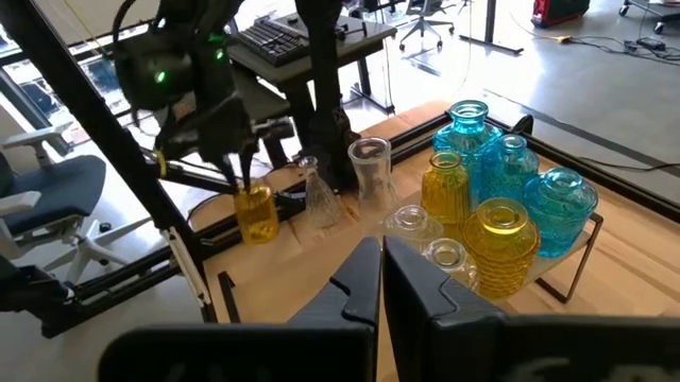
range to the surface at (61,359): 152.7 cm
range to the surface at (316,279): 43.3 cm
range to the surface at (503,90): 261.7 cm
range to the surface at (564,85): 250.3 cm
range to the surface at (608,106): 222.1 cm
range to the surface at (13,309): 56.4 cm
